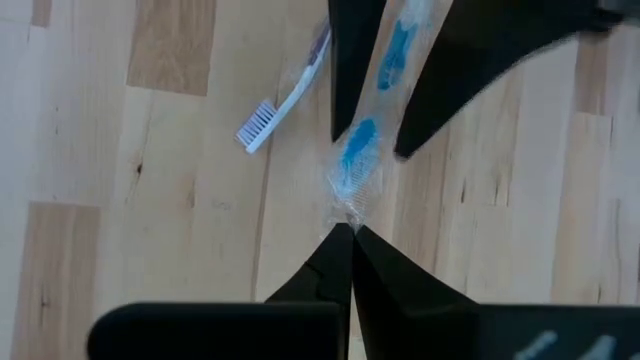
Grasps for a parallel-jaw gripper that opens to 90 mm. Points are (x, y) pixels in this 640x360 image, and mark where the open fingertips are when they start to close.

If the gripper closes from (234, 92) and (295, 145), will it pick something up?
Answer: Yes

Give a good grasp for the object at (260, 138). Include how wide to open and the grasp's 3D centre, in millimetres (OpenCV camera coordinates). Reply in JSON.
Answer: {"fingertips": [[241, 98], [289, 138]], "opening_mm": 39, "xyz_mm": [-34, -39, 205]}

